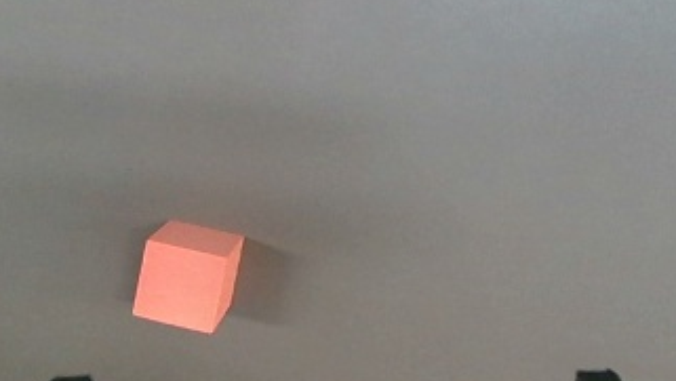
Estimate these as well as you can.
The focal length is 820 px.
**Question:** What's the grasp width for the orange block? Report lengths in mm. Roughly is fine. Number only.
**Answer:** 67

